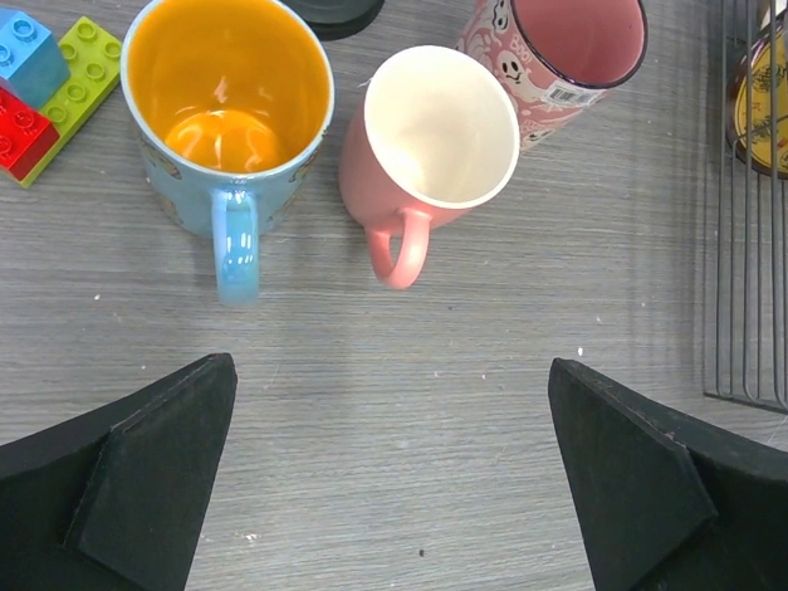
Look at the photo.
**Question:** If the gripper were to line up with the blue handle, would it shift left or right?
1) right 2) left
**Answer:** 2)

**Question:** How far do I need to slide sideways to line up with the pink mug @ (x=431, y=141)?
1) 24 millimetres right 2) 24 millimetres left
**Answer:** 1)

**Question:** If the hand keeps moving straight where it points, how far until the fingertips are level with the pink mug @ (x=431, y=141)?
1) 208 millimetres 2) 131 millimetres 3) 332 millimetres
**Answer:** 1)

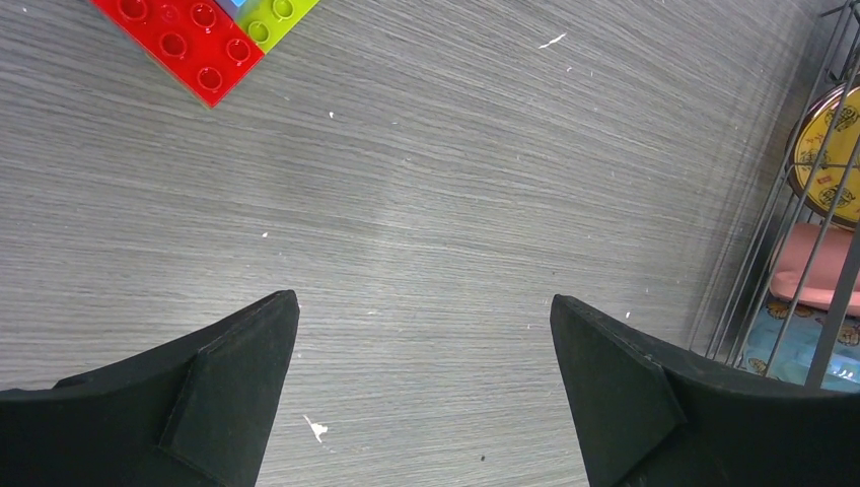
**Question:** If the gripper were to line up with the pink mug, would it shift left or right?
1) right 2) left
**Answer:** 1)

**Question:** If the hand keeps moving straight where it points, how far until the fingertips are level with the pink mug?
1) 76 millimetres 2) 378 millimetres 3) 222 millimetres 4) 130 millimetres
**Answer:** 4)

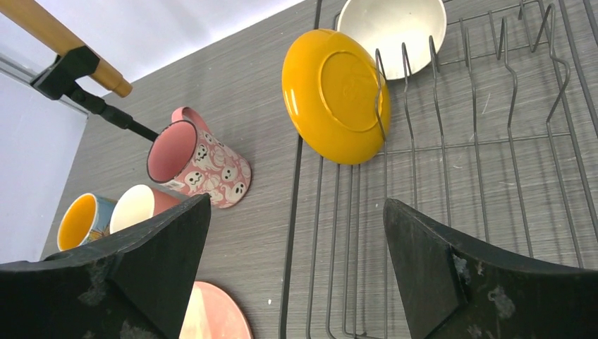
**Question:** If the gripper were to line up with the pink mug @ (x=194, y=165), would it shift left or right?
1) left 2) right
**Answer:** 1)

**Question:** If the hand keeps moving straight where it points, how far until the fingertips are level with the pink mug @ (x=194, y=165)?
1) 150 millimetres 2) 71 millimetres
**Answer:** 1)

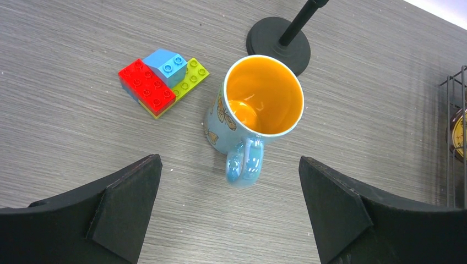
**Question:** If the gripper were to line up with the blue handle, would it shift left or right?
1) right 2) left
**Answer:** 1)

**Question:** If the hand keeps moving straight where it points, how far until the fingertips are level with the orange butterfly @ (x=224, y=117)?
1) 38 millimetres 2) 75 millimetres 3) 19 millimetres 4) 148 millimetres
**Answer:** 2)

